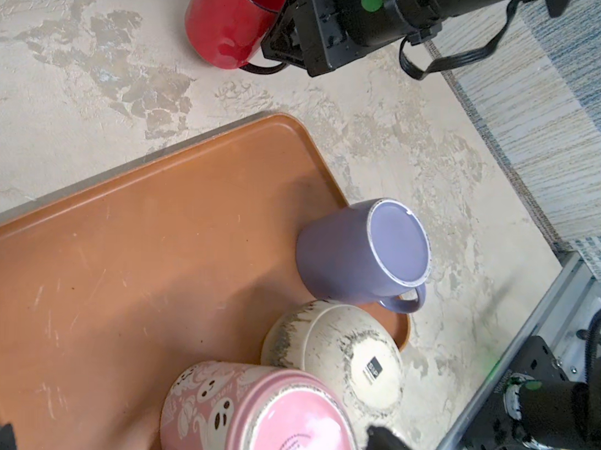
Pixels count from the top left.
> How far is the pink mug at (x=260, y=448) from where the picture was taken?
Looks like 20.1 cm.
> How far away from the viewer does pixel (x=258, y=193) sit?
Roughly 38.8 cm from the viewpoint.
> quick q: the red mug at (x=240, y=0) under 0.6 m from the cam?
yes
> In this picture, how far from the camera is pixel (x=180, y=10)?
Looks like 39.6 cm.
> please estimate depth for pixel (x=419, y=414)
44.2 cm, roughly.
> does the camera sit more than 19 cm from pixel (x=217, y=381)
yes
